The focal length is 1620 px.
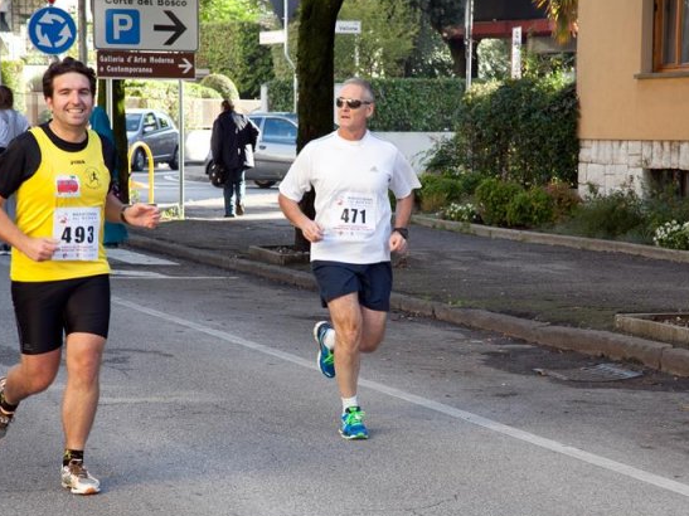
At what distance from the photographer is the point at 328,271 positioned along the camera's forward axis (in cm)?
836

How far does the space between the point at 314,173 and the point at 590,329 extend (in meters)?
4.15

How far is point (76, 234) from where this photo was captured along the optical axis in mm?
6934

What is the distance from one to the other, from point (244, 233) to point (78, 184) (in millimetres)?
14662

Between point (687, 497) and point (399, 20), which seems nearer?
point (687, 497)

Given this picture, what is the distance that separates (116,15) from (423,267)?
754cm

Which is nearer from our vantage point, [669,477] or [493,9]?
[669,477]

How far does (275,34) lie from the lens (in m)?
38.0

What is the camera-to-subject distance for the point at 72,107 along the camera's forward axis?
692cm

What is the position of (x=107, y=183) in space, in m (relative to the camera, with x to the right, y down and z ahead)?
(-1.04, -0.33, 7.08)

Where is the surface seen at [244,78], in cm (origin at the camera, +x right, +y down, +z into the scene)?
(-389, -702, 6320)

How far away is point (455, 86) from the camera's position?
48.6 m

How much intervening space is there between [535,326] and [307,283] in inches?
164

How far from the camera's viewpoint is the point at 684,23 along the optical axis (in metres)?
21.0

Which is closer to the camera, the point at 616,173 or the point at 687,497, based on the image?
the point at 687,497

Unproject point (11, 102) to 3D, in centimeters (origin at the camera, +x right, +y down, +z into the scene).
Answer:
(-369, -173, 1796)

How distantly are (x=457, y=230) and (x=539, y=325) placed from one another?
9.73 meters

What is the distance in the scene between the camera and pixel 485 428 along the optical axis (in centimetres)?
862

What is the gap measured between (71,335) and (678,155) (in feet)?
48.8

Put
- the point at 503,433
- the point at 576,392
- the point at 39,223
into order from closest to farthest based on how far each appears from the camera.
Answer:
the point at 39,223, the point at 503,433, the point at 576,392

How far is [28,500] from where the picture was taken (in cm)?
681

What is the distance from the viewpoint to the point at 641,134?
2152 cm

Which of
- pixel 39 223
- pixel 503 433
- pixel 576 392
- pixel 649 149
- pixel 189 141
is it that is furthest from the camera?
pixel 189 141
